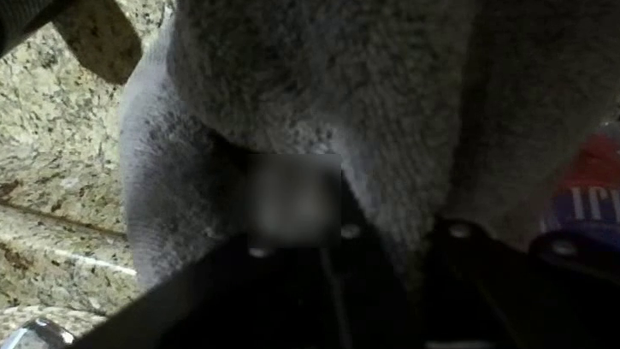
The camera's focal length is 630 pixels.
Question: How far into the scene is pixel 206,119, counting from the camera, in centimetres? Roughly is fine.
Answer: Somewhere near 17 cm.

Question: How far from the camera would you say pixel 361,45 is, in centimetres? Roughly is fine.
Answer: That's 14 cm.

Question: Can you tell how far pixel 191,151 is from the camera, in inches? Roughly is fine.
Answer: The camera is 7 in from pixel 191,151.

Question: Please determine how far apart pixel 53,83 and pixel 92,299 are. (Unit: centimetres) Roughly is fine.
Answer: Best guess: 19 cm.

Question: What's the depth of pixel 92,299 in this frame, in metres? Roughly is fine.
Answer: That's 0.52 m.

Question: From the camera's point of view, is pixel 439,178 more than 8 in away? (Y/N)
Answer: N

